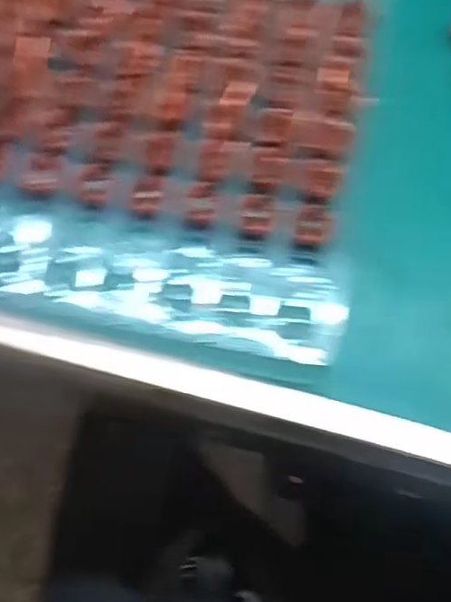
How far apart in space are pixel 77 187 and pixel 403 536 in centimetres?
41.1

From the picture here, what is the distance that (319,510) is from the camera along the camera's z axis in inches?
22.43

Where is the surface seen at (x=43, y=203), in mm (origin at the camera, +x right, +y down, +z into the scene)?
(-112, -58, 380)

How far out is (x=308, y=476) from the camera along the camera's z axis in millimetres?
577

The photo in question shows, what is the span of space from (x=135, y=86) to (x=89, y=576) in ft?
1.24

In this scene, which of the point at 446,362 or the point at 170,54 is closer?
the point at 446,362

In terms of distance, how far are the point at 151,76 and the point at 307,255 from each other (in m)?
0.15

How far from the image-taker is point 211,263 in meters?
0.36

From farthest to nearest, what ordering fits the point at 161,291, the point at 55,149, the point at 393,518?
the point at 393,518 → the point at 55,149 → the point at 161,291

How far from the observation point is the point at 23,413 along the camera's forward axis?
1.12m

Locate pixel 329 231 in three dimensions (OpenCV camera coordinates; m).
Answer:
(0.062, -0.040, 0.371)

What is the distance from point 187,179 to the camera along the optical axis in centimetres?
38.5

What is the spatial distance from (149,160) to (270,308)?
0.12m

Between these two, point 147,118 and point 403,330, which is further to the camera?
point 147,118

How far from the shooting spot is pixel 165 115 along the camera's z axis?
0.40 metres

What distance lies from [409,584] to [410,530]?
4.8 cm

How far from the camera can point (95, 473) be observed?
532 millimetres

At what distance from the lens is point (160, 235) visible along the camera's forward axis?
14.52 inches

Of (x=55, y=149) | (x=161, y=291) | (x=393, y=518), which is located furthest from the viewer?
(x=393, y=518)

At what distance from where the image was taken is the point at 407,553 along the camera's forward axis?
1.721 ft

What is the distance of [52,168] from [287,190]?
146 mm

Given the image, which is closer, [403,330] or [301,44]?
[403,330]

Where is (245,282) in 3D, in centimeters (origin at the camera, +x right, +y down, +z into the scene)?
(1.1, -1.0, 35.6)
